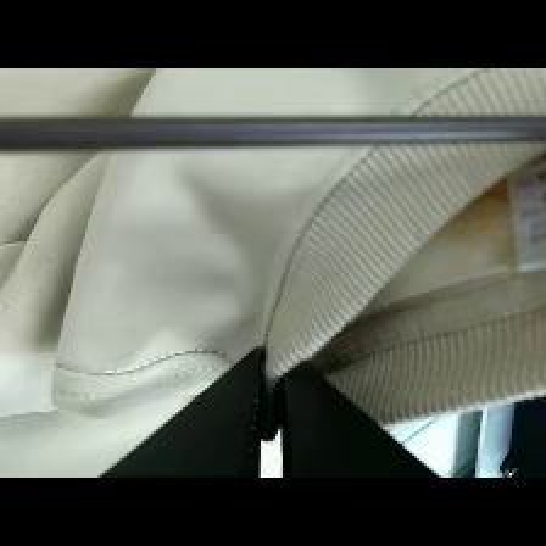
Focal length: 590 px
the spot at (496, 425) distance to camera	471 mm.
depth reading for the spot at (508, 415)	472 mm.
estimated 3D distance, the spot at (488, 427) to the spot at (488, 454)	30 mm.
